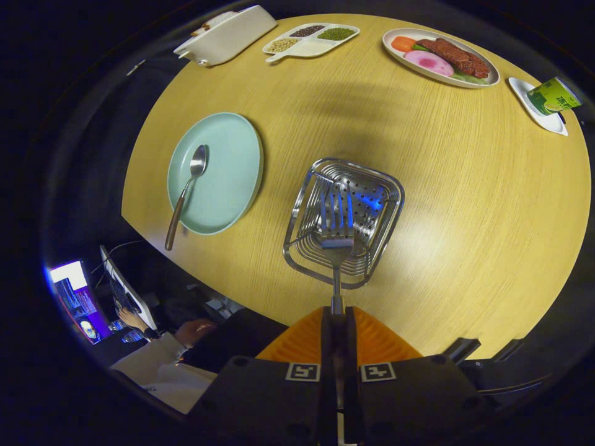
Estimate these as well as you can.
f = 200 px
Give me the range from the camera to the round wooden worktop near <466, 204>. ~185 millimeters.
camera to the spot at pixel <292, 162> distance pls ~254 millimeters.
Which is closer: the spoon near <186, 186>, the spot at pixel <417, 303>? The spot at pixel <417, 303>.
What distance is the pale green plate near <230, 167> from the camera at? ~282 millimeters.
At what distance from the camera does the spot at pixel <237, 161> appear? ~277 millimeters.
